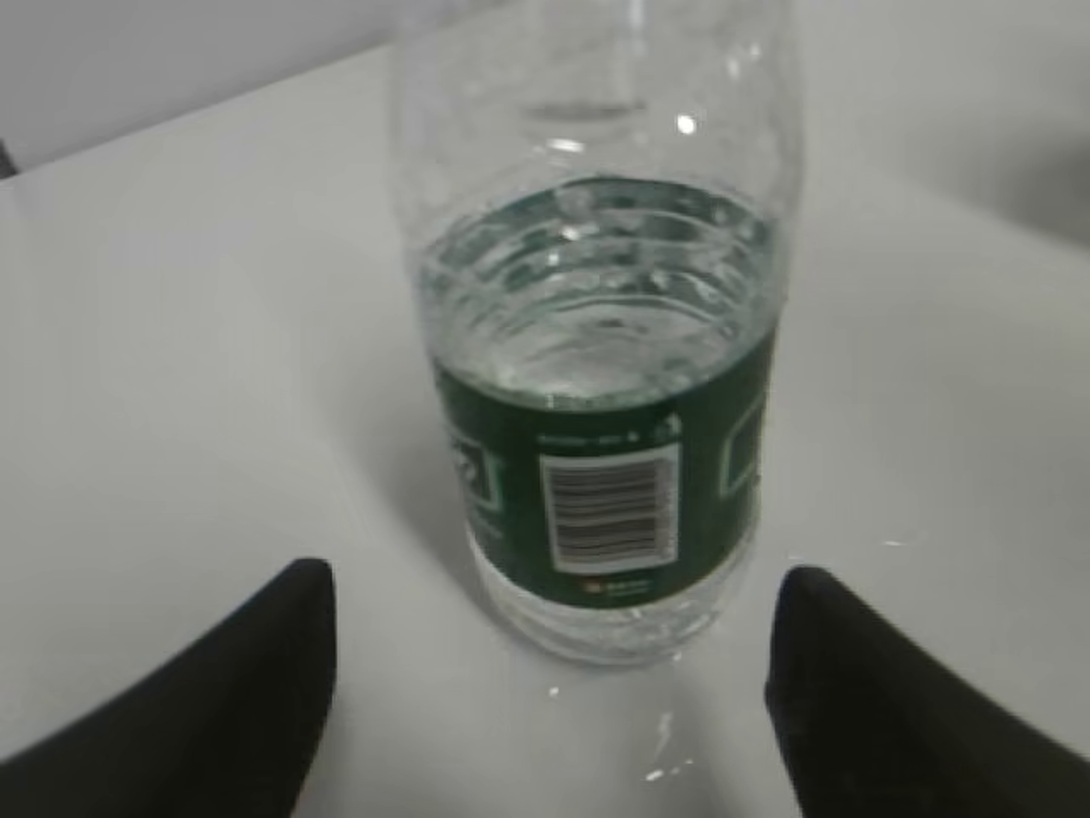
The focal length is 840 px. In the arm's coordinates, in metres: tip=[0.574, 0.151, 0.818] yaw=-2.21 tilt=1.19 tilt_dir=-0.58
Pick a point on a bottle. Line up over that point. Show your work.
Bottle: at (603, 391)
Where the gripper would land: (593, 767)
Error right in the picture ≈ 0.009 m
Error up in the picture ≈ 0.020 m
Picture right, in the arm's axes = (cos(yaw), sin(yaw)) = (cos(-2.21), sin(-2.21)) = (-0.597, -0.803)
Picture up, in the arm's axes = (-sin(yaw), cos(yaw)) = (0.803, -0.597)
Move = error right * picture right + error up * picture up = 0.009 * (-0.597, -0.803) + 0.020 * (0.803, -0.597) = (0.011, -0.019) m
Target = tip + move = (0.574, 0.151) + (0.011, -0.019) = (0.585, 0.132) m
Length of the move = sqrt(0.011^2 + (-0.019)^2) = 0.022 m
Lined up before the move (within 0.02 m)? 0.022 >= 0.02, so no
